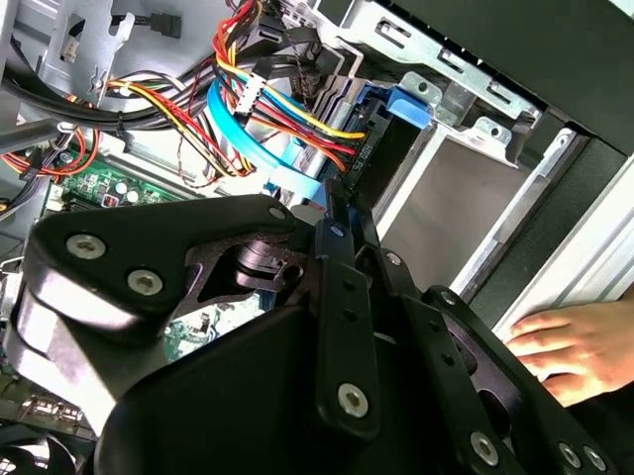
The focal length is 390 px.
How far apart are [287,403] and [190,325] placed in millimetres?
307

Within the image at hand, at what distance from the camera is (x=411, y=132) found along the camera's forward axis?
161 mm

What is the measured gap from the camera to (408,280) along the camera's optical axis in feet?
0.39

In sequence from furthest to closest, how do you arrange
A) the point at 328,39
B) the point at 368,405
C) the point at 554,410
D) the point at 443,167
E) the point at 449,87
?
the point at 443,167 → the point at 328,39 → the point at 449,87 → the point at 554,410 → the point at 368,405

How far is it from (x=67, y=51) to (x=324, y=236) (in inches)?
8.15

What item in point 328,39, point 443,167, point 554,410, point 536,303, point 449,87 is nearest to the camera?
point 554,410

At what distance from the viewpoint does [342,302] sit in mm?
88

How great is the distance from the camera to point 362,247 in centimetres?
13.1

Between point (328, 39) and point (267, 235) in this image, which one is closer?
point (267, 235)

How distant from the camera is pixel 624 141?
14.9 centimetres

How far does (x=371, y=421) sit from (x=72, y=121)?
0.784 feet

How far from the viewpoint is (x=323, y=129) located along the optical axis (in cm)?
15.2

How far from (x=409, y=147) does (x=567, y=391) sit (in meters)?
0.34

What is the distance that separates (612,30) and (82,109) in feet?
0.83

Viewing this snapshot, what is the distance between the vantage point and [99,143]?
0.949ft

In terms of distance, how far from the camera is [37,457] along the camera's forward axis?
1.013 ft

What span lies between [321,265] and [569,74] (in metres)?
0.12

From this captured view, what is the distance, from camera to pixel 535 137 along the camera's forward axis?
0.15 m

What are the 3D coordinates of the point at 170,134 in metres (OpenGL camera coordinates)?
(-0.110, 0.077, -0.295)

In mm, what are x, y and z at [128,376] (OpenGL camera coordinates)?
(-31, -24, -65)

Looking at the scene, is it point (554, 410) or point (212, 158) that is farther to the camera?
point (212, 158)

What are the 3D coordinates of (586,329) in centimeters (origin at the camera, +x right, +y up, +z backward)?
(26.7, -9.2, -38.1)
